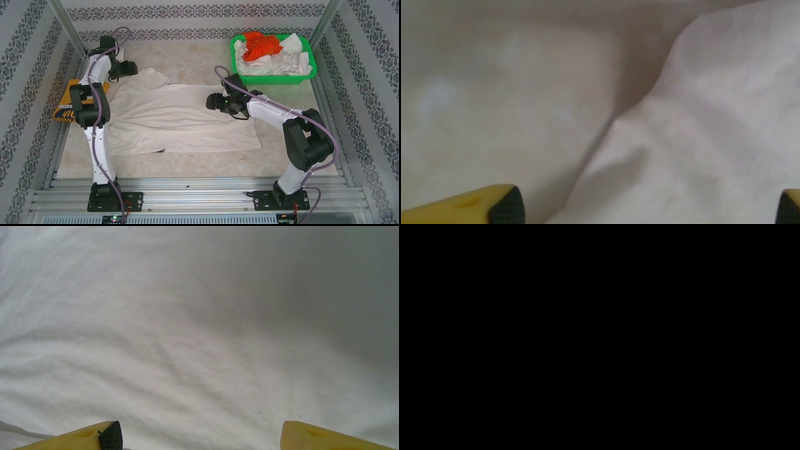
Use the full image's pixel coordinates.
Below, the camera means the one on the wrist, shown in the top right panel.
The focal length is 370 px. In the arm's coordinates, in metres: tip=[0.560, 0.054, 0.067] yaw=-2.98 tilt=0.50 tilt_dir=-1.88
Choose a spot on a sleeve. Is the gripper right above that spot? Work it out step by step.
Sleeve: pixel (775, 77)
Spot straight below the gripper: (621, 160)
Offset right in the image ≈ 0.063 m
Offset up in the image ≈ 0.031 m
Image right, in the arm's axes = (cos(yaw), sin(yaw)) = (cos(-2.98), sin(-2.98)) = (-0.987, -0.161)
Image up, in the arm's axes = (-sin(yaw), cos(yaw)) = (0.161, -0.987)
Move = offset right × image right + offset up × image up = 0.063 × (-0.987, -0.161) + 0.031 × (0.161, -0.987) = (-0.057, -0.041) m
Goal = tip + move = (0.560, 0.054) + (-0.057, -0.041) = (0.503, 0.013) m
Length of the move = √((-0.057)² + (-0.041)²) = 0.070 m
Lined up (within 0.02 m)? 0.070 ≥ 0.02, so no
